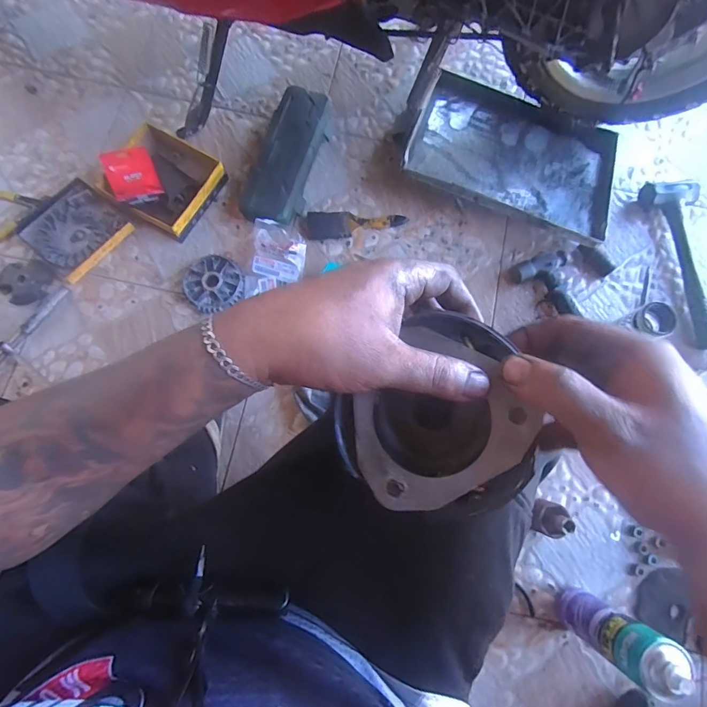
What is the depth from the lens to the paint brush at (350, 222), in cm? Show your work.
Opposite edges: (299, 222), (407, 222)
Physical size across the line of sight ≈ 20.5 cm
Size in the image = 407 - 299 = 108 px
Focal length ≈ 430 px
Depth = focal length · physical size / size in the image = 430 · 20.5 / 108 = 81.6 cm
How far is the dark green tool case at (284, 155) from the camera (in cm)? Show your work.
Opposite edges: (307, 90), (266, 219)
Physical size across the line of sight ≈ 25.9 cm
Size in the image = √((307 - 266)² + (219 - 90)²) = 135 px
Depth = focal length · physical size / size in the image = 430 · 25.9 / 135 = 82.5 cm
